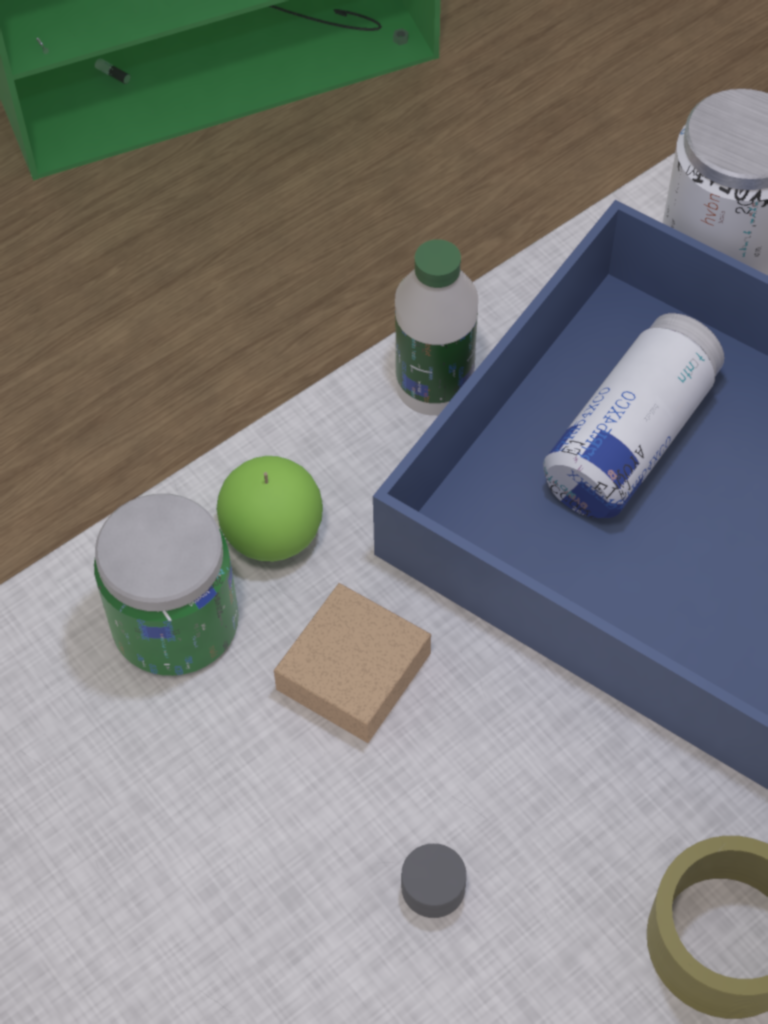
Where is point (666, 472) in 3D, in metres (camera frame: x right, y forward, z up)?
(0.195, 1.237, 0.027)

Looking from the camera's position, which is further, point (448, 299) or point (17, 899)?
point (448, 299)

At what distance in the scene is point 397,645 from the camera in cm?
114.0

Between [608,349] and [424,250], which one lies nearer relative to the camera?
[424,250]

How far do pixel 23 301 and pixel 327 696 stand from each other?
1211 millimetres

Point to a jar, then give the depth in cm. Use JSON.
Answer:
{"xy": [166, 584], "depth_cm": 108.4}

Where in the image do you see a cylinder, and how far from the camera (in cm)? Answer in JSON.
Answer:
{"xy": [433, 880], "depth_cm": 106.6}

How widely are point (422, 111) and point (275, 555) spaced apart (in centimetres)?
131.2

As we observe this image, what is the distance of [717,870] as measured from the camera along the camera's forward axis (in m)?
1.076

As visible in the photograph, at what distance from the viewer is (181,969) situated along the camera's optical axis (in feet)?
3.485

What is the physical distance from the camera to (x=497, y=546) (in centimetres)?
120.8

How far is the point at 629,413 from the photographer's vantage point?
1189mm

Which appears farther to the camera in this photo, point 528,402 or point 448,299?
point 528,402

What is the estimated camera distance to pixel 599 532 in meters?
1.213

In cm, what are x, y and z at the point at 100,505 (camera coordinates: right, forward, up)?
(-32.3, 204.5, 0.7)

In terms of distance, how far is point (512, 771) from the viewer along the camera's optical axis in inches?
44.33

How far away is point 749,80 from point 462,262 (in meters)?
0.493

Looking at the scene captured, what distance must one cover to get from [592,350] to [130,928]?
52.1 cm

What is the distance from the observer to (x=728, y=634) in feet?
3.843
